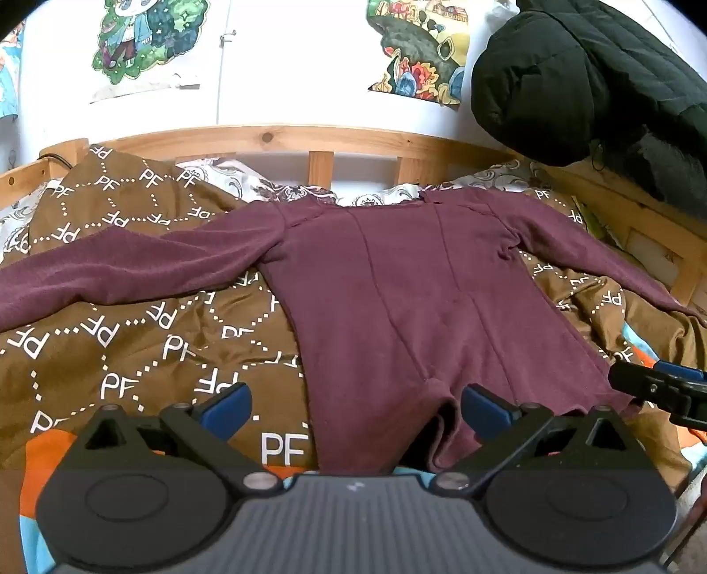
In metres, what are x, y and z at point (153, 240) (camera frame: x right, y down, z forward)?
(-0.220, -0.071, 0.300)

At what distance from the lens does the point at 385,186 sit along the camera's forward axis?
0.676m

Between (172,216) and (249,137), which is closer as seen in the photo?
(172,216)

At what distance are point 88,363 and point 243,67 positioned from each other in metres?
0.594

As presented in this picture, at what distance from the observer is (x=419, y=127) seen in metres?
0.661

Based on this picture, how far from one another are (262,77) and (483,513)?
71.0cm

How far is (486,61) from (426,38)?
0.248 meters

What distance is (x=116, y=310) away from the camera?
24.5cm

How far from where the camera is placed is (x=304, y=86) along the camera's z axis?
0.549 meters

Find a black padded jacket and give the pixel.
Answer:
(596,79)

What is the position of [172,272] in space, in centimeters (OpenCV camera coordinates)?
(-19.0, -3.4, 29.9)

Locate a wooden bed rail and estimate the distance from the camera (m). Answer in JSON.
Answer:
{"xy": [309, 137], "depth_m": 0.554}

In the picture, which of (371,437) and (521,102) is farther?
(521,102)

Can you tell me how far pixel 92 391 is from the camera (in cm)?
18.7

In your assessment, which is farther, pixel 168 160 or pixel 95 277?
pixel 168 160

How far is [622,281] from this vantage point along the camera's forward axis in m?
0.361

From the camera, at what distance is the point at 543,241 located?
44.5 cm

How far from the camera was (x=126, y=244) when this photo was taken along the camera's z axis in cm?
27.3

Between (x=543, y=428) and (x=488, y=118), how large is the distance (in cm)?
53.8
